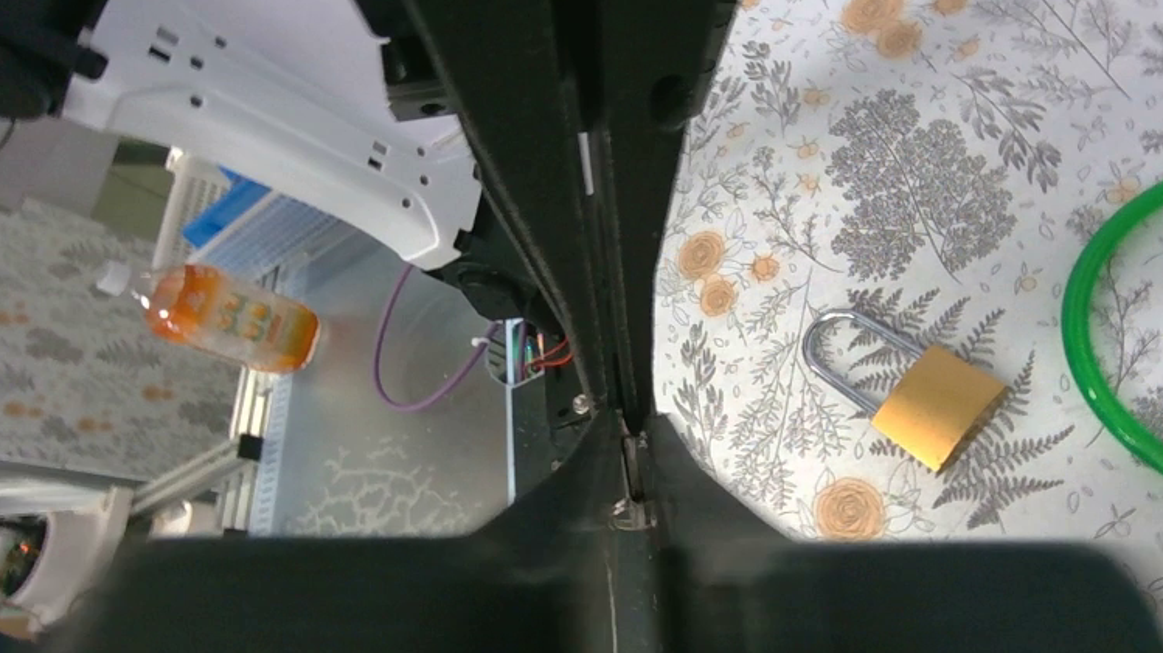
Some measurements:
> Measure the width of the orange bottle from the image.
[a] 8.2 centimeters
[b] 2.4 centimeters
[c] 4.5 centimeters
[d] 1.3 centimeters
[a]
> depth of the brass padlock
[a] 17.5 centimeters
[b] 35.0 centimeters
[b]
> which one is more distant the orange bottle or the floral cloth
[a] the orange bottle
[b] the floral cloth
[a]
